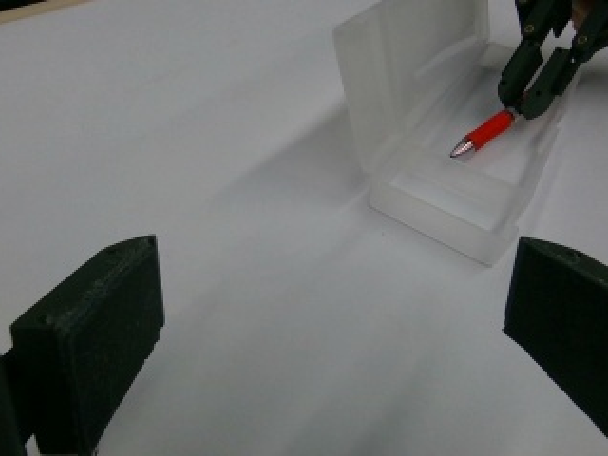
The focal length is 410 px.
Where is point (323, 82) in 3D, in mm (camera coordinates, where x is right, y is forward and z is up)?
(15, 309, 109)

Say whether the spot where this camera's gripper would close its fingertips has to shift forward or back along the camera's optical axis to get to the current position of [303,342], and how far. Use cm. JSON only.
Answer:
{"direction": "forward", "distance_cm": 5.9}

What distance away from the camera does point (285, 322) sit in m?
0.179

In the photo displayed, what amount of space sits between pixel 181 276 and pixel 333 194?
94 mm

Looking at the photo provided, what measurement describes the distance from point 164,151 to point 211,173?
3.6 centimetres

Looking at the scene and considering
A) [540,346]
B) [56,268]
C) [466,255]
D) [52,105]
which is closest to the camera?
[540,346]

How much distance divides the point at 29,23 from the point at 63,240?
0.840 ft

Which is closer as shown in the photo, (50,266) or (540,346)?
(540,346)

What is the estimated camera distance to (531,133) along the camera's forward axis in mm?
283

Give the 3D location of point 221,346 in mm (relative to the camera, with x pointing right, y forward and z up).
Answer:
(-34, 170, -49)

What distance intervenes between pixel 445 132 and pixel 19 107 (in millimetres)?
283

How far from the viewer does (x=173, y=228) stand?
0.209 meters

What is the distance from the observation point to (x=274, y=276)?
194 mm

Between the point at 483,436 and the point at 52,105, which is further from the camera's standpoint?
the point at 52,105

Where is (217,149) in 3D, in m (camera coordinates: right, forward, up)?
(-0.053, 0.251, 0.048)

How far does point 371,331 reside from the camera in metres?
0.178

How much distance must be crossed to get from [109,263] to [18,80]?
0.952 ft

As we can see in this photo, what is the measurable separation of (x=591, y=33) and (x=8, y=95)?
0.373 metres

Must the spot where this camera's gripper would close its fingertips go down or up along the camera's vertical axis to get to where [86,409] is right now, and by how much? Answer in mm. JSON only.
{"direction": "down", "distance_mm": 21}

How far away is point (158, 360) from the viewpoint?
164 mm

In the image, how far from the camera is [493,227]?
0.223m

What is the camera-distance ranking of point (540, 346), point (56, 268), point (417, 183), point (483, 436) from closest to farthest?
point (540, 346)
point (483, 436)
point (56, 268)
point (417, 183)

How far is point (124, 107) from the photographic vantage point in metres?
0.274

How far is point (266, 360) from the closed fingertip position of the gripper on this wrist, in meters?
0.074

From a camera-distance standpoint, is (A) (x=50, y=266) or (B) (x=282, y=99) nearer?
(A) (x=50, y=266)

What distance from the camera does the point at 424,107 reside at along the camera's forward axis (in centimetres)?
28.4

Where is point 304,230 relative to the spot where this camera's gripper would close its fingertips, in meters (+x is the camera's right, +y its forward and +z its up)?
(-0.008, 0.100, 0.006)
